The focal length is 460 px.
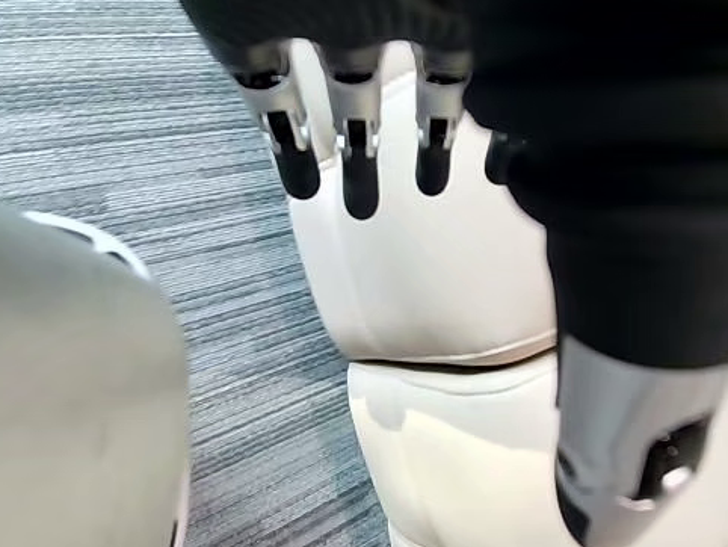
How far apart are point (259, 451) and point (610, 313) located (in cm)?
61.1

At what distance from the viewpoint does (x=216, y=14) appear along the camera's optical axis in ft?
0.23

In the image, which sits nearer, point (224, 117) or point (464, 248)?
point (464, 248)

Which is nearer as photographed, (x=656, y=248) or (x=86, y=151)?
(x=656, y=248)

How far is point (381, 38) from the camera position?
0.07m

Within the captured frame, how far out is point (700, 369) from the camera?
0.06 metres

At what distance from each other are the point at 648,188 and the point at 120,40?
2.283 feet

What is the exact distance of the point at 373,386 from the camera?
46.6cm

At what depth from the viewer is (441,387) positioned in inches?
13.87

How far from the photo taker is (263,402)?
61.4 cm

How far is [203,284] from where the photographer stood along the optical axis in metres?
0.60

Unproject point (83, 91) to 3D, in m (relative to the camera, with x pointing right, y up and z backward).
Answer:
(-0.327, 0.213, -0.580)

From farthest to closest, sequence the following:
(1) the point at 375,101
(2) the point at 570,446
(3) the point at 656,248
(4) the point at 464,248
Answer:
(4) the point at 464,248 > (1) the point at 375,101 > (2) the point at 570,446 > (3) the point at 656,248

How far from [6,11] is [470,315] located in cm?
62.8

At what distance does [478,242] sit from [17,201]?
20.45 inches

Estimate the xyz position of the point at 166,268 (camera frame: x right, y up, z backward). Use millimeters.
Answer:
(-241, 6, -590)

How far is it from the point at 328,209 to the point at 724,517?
0.42m

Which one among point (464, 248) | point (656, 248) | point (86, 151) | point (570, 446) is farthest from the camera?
point (86, 151)

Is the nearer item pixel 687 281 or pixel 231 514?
pixel 687 281

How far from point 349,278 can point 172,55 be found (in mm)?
408

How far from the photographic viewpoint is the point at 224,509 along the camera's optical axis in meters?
0.58

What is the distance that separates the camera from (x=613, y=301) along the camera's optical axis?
0.06 m

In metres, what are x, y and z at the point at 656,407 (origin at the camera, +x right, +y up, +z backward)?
(0.043, -0.020, -0.064)
